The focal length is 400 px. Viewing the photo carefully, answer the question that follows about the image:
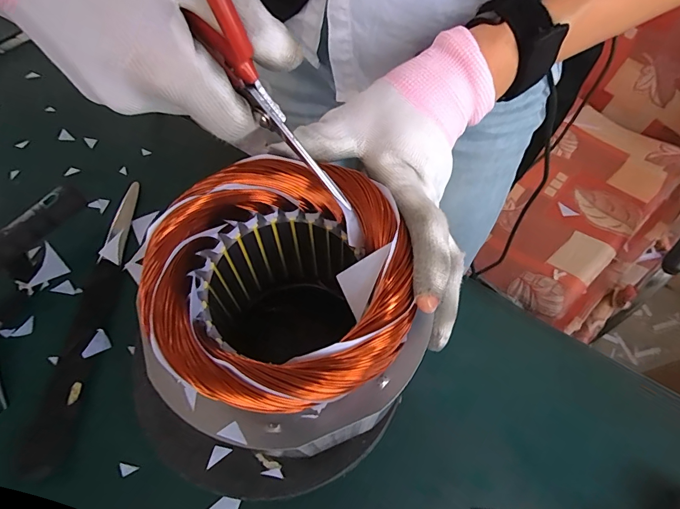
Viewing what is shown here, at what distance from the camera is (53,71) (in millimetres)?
453

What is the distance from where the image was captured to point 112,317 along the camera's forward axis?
0.314m

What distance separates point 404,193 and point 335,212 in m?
0.044

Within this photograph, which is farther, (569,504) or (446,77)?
(569,504)

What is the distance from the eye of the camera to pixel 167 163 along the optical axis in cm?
39.5

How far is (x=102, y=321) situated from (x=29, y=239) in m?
0.086

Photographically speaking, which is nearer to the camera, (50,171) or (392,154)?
(392,154)

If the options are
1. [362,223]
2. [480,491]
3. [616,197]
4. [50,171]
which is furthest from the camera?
[616,197]

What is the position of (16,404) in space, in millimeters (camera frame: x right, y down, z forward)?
(-226, 105, 281)

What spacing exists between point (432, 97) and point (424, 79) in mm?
11

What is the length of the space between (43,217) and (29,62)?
10.86 inches

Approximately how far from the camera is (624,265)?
23.73 inches

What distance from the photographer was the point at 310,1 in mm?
315

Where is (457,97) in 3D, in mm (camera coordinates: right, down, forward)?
(66, -89, 225)

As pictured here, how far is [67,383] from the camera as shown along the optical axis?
0.924 feet

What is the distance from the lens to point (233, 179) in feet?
0.686

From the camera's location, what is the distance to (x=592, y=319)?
0.567m

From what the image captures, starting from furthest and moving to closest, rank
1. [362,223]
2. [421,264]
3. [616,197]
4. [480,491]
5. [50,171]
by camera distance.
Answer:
[616,197], [50,171], [480,491], [362,223], [421,264]

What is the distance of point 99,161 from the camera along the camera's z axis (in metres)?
0.399

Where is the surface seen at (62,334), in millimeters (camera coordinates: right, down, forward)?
(-213, 61, 308)

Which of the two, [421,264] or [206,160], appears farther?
[206,160]

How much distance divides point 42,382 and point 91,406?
48 millimetres

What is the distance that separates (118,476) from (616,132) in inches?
34.05
